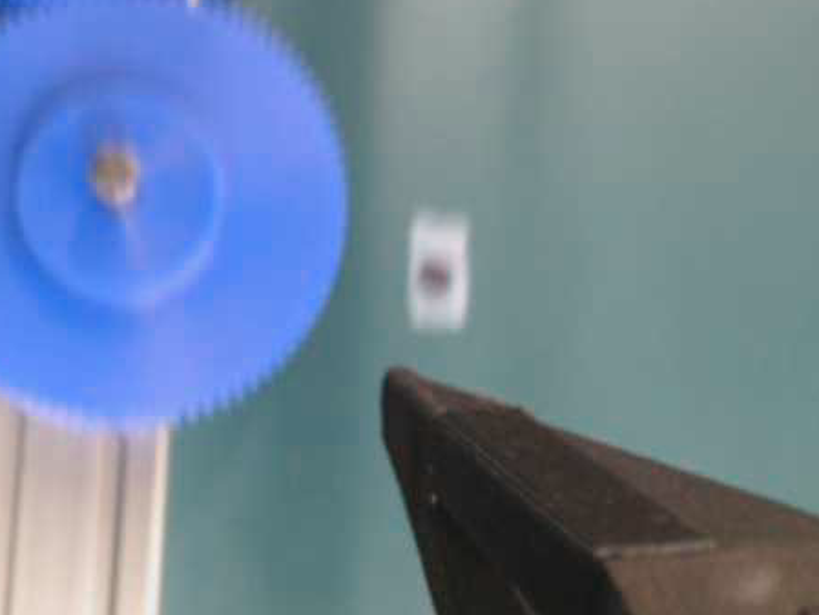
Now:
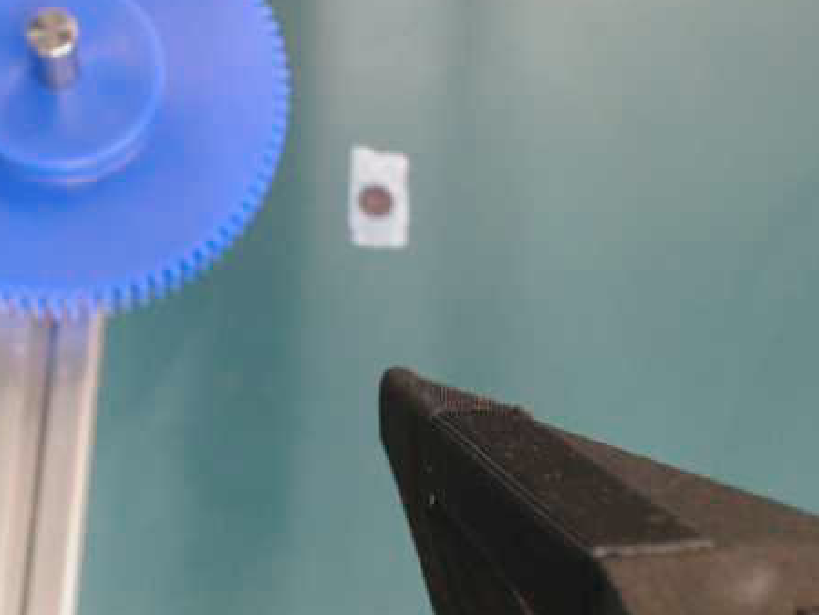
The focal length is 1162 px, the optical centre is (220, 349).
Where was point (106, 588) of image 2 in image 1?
out of view
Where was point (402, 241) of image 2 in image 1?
[460, 319]
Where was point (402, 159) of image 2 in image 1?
[460, 233]
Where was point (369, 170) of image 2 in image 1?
[427, 246]
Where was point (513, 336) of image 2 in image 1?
[570, 413]
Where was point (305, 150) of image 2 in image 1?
[364, 226]
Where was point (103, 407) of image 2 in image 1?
[168, 490]
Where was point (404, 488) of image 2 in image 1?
on the gripper
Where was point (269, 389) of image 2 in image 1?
[328, 470]
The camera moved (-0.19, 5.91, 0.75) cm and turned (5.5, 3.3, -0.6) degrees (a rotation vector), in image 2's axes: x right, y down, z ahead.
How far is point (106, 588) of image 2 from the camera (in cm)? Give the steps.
Same point in image 1: out of view, so can't triangulate
Depth ≈ 32.6 cm
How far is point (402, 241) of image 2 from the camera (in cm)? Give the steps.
Same point in image 1: (460, 319)
Lens distortion: small
With the camera's turn undone = (460, 319) rotated by (-5.5, -3.3, 0.6) degrees = (391, 433)
Disparity in y = 433 - 241 = 192 px
Pixels from centre = 433 - 349 = 84 px
Depth = (focal length · move down - pixels from centre · move ahead) / disparity = (1162 · 5.91 - 84 · 0.75) / 192 = (6867.42 - 63) / 192 = 6804.42 / 192 = 35.4 cm
